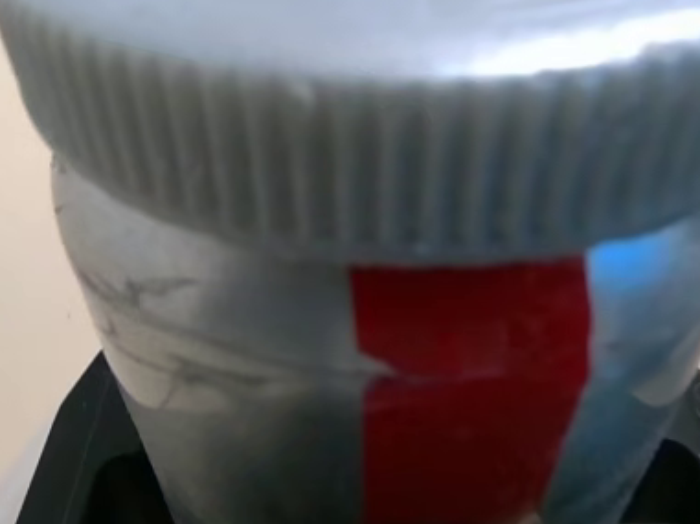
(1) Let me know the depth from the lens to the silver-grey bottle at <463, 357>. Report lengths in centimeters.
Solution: 5.6
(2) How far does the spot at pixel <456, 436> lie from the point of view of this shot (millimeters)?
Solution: 60
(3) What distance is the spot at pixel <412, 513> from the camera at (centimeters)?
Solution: 6.4
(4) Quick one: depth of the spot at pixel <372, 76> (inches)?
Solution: 1.8
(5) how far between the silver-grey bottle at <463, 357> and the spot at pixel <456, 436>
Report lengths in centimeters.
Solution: 0.8
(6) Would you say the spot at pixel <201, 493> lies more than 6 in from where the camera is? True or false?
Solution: False
